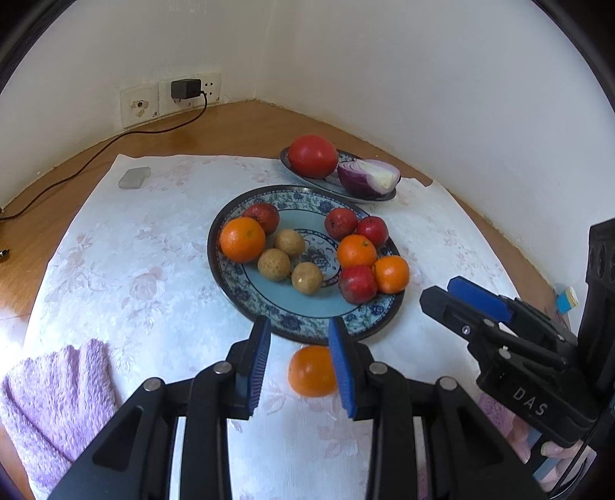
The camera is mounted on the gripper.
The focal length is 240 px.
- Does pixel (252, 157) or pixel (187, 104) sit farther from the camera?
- Pixel (187, 104).
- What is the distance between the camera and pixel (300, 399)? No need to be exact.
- Approx. 13 cm.
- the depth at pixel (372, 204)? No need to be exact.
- Approx. 30 cm.
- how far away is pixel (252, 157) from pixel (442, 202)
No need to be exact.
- Approx. 35 cm.
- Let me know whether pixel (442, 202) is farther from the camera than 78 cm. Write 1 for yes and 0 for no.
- 0
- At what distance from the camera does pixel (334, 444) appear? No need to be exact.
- Approx. 12 cm.
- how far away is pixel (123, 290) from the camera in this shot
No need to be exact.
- Approx. 15 cm.
